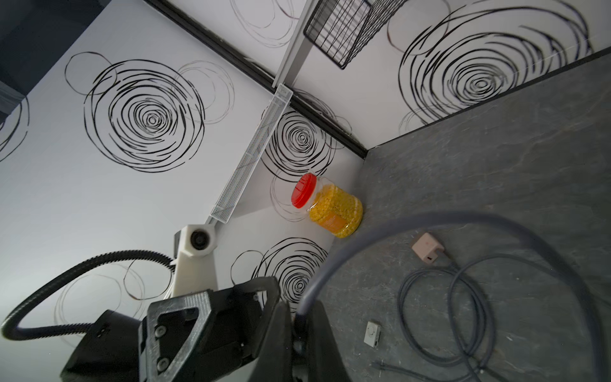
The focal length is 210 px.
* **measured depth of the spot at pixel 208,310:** 143 millimeters
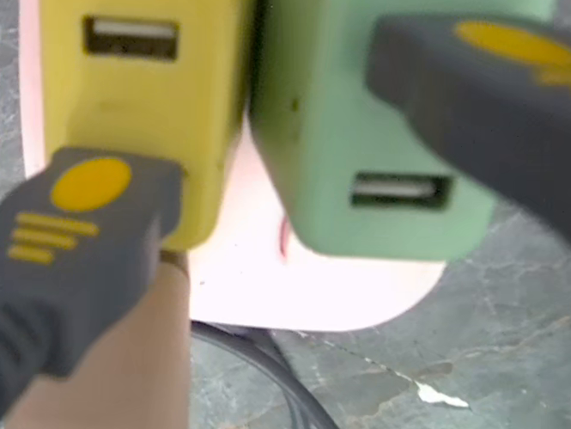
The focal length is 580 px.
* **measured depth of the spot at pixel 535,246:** 184 millimeters
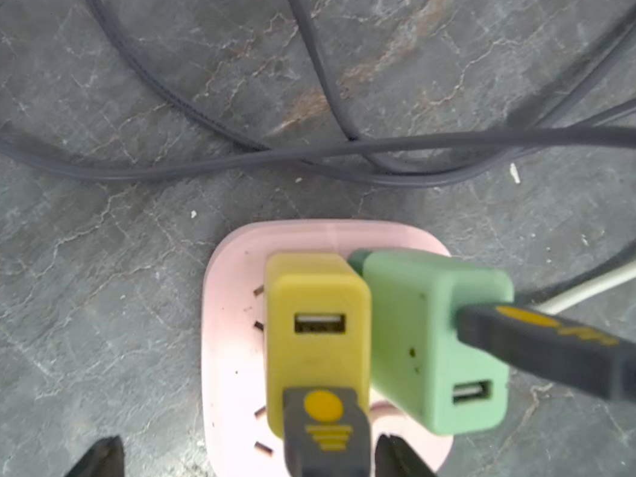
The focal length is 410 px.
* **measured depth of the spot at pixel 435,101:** 186 millimeters
